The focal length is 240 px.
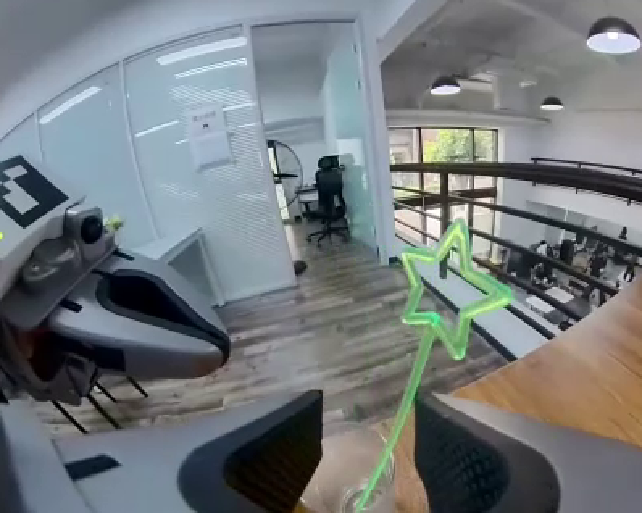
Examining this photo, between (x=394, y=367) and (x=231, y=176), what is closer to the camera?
(x=394, y=367)

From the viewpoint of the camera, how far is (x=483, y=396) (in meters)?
0.220

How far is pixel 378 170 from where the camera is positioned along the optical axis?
6.808 ft

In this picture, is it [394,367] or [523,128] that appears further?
[523,128]

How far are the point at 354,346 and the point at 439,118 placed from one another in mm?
4918

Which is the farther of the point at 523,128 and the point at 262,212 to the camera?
the point at 523,128

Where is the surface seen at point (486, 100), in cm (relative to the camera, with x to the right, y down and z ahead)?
(316.3, -328.4, 380.9)

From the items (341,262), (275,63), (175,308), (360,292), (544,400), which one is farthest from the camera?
(275,63)

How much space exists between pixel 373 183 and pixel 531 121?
568.7 cm

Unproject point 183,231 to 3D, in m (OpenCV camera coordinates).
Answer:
(-1.223, -0.231, 2.100)

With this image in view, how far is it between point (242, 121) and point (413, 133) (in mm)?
4252

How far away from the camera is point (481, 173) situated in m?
1.142

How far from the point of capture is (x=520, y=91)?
314.0 centimetres

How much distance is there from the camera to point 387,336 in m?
1.424

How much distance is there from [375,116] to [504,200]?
5.491 meters

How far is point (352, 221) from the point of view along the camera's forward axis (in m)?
3.170

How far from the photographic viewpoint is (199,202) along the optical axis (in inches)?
80.72

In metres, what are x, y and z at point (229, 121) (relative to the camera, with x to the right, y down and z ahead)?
(-0.758, -1.078, 1.859)

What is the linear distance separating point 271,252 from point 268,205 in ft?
1.376

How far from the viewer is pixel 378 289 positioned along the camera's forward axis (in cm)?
197.9

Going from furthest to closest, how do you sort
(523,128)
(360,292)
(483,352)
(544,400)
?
(523,128)
(360,292)
(483,352)
(544,400)

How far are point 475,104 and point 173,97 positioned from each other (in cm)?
510.8

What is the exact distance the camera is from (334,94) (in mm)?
2611
